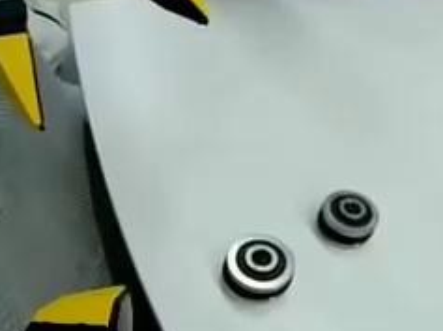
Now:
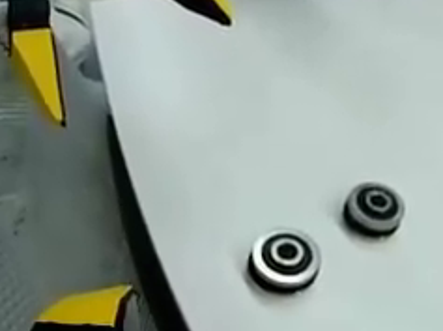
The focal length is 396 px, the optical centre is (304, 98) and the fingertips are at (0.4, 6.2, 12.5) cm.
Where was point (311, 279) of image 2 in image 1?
[285, 286]
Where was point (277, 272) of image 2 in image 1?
[251, 278]
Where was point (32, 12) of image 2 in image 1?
[10, 16]
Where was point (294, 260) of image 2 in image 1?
[268, 267]
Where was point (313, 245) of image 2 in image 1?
[287, 252]
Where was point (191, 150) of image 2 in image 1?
[167, 154]
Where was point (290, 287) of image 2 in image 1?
[264, 293]
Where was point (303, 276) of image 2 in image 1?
[277, 282]
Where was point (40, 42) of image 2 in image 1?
[17, 47]
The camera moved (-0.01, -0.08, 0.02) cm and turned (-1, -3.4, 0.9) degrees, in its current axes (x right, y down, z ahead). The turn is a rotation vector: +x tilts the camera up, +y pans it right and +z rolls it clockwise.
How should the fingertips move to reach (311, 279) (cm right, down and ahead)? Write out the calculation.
In image 1: (285, 286)
Lens distortion: too large to triangulate
Estimated depth ~ 22.0 cm
Right of the camera ~ 0.4 cm
Down from the camera ~ 10.9 cm
From the fingertips = (right, down, depth) - fingertips = (0.4, 10.9, 22.0) - (0.4, 6.2, 12.5) = (0.0, 4.7, 9.5) cm
Is that point where the fingertips would close? no
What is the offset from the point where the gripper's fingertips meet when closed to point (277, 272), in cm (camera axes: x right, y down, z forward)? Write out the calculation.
In image 1: (251, 278)
Lens distortion: too large to triangulate
Estimated depth ~ 21.5 cm
Right of the camera ~ -1.6 cm
Down from the camera ~ 10.1 cm
From the fingertips = (right, down, depth) - fingertips = (-1.6, 10.1, 21.5) - (0.4, 6.2, 12.5) = (-2.0, 3.9, 9.0) cm
Is that point where the fingertips would close? no
